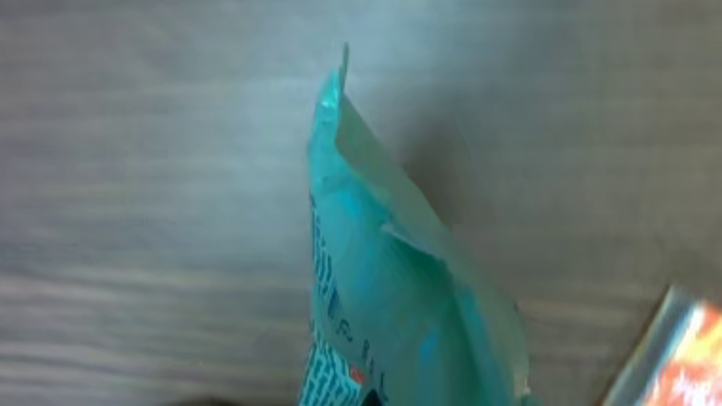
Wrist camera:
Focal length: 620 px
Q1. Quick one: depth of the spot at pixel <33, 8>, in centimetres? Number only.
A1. 24.2

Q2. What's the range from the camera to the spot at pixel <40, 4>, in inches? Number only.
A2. 9.5

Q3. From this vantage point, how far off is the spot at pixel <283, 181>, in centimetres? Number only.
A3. 24.7

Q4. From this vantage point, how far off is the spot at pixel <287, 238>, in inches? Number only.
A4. 9.8

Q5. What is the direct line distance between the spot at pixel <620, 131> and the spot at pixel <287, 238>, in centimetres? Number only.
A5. 14.0

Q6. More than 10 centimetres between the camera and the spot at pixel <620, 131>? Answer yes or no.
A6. yes

